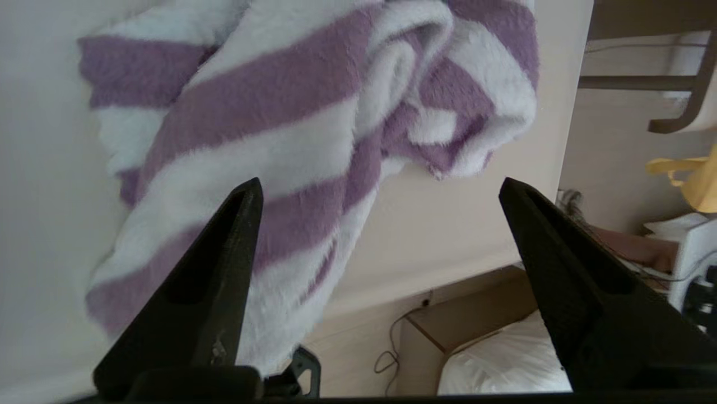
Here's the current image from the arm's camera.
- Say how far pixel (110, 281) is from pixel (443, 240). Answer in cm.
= 19.4
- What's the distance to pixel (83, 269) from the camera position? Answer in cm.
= 15.8
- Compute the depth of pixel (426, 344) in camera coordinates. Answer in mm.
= 1233
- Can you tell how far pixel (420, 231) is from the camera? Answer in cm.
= 24.2
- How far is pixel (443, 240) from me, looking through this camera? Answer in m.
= 0.253
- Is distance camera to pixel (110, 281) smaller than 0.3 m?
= Yes
